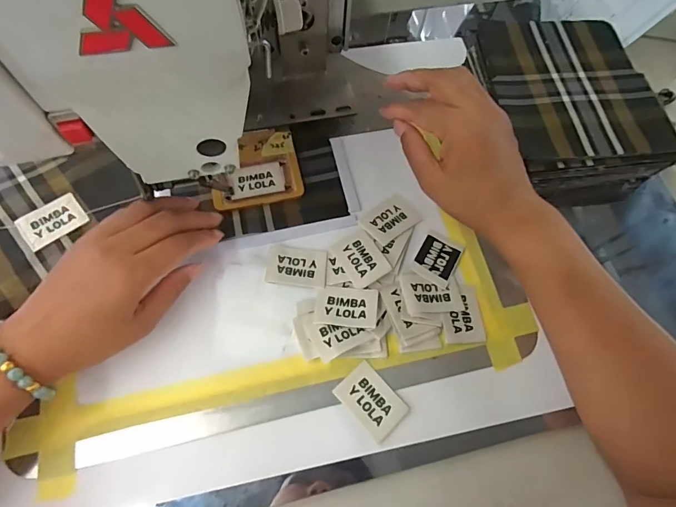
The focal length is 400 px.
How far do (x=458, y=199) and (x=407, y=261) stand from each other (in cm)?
7.2

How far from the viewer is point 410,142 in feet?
1.048

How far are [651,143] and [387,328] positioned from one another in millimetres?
282

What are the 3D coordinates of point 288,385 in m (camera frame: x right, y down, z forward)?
(-0.038, 0.100, 0.304)

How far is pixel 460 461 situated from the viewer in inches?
11.98

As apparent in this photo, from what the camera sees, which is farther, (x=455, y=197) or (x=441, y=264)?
(x=441, y=264)

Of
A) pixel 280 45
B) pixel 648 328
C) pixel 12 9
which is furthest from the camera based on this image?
pixel 280 45

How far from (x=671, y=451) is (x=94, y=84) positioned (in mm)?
374

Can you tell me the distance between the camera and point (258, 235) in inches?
13.57

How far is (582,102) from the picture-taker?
1.193ft

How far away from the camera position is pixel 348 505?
0.293 m

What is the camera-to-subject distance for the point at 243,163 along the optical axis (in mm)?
369

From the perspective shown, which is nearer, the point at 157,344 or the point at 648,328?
the point at 648,328

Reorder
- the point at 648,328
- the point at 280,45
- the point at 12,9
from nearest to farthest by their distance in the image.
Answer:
the point at 12,9 → the point at 648,328 → the point at 280,45

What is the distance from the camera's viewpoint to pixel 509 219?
29.5 centimetres

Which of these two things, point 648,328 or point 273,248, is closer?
point 648,328

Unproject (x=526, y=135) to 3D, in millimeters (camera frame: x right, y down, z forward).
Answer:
(162, -102, 347)

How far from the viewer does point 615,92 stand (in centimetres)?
37.2

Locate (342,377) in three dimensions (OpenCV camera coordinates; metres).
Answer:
(0.003, 0.094, 0.306)

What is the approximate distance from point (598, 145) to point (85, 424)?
0.462 metres

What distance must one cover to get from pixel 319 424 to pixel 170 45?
10.00 inches

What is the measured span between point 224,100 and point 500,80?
27.5 cm

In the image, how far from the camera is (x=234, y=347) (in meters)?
0.314
